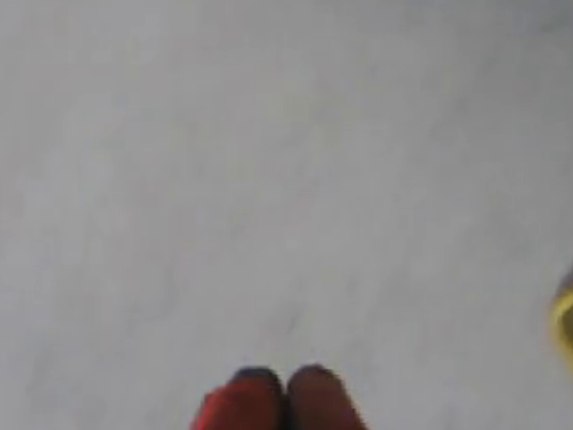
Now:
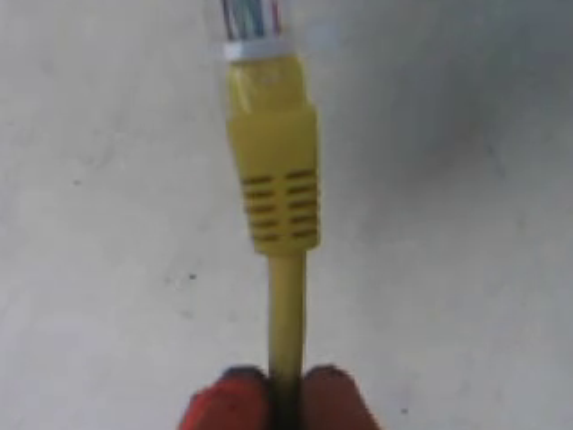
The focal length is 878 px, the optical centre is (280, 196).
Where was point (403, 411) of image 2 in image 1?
[449, 415]
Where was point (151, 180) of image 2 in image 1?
[269, 237]
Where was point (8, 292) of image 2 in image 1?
[175, 311]
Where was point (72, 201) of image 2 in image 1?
[217, 250]
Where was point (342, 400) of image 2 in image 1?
on the gripper
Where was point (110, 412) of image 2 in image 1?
hidden
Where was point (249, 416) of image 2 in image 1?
on the gripper
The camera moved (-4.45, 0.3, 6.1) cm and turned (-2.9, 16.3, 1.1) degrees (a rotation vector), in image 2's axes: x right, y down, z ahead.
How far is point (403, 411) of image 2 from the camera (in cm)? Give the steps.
Match in image 1: (449, 415)
Lens distortion: small
Corrected for the turn = (449, 415) rotated by (2.9, -16.3, -1.1) degrees = (200, 365)
Disparity in x = 200 - 403 = -203 px
Pixels from centre = 200 - 280 = -80 px
Depth = (focal length * move right - pixels from centre * move ahead) / disparity = (878 * (-4.45) - (-80) * 6.1) / (-203) = (-3907.1 - (-488)) / (-203) = -3419.1 / (-203) = 16.8 cm
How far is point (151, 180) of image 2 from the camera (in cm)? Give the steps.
Match in image 1: (269, 237)
Lens distortion: small
Corrected for the turn = (269, 237) rotated by (2.9, -16.3, -1.1) degrees = (12, 196)
Disparity in x = 12 - 151 = -139 px
Pixels from centre = 12 - 280 = -268 px
Depth = (focal length * move right - pixels from centre * move ahead) / disparity = (878 * (-4.45) - (-268) * 6.1) / (-139) = (-3907.1 - (-1634.8)) / (-139) = -2272.3 / (-139) = 16.3 cm
